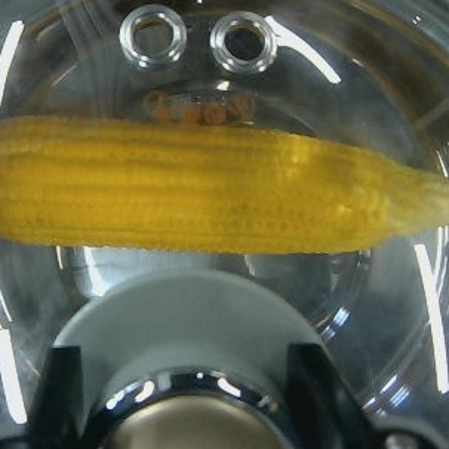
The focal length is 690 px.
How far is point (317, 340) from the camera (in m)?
0.148
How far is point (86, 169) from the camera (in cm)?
23.5
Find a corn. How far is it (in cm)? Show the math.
Position in the image: (55, 180)
Edge pixels: (218, 251), (223, 126)
Size in the image = sqrt((223 - 218)^2 + (251 - 126)^2) = 125 px
Actual size ≈ 4.5 cm
Depth = focal length * actual size / size in the image = 690 * 4.5 / 125 = 24.8 cm
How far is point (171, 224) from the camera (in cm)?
23.6
